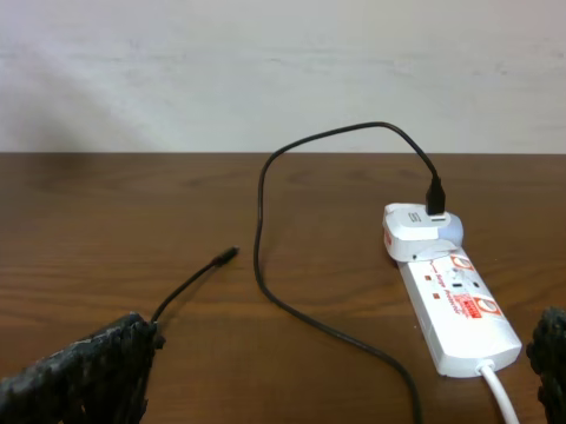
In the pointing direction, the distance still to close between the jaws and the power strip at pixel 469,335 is fourteen centimetres.
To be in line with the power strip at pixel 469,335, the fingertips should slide ten centimetres to the right.
